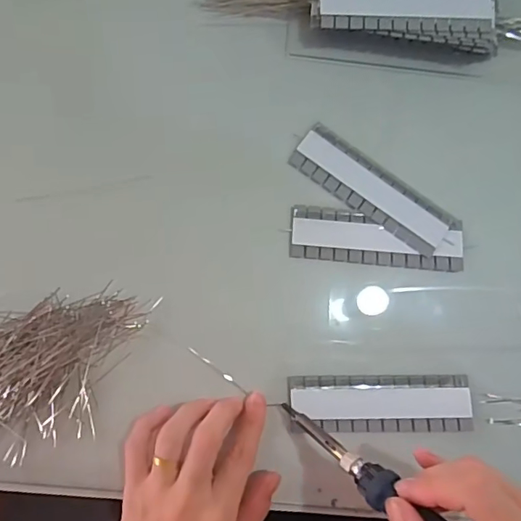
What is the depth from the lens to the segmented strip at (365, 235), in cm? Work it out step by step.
Edges: (289, 231), (463, 247)
True span parallel to the image plane ≈ 12.9 cm
Span in pixels = sqrt((463 - 289)^2 + (247 - 231)^2) = 175 px
Focal length ≈ 510 px
Depth = focal length * true span / span in pixels = 510 * 12.9 / 175 = 37.6 cm
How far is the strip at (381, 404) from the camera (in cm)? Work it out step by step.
Edges: (287, 402), (472, 402)
True span parallel to the image plane ≈ 13.0 cm
Span in pixels = 472 - 287 = 185 px
Depth = focal length * true span / span in pixels = 510 * 13.0 / 185 = 35.8 cm
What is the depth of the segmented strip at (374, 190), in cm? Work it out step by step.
Edges: (300, 141), (442, 240)
True span parallel to the image plane ≈ 13.0 cm
Span in pixels = sqrt((442 - 300)^2 + (240 - 141)^2) = 173 px
Depth = focal length * true span / span in pixels = 510 * 13.0 / 173 = 38.3 cm
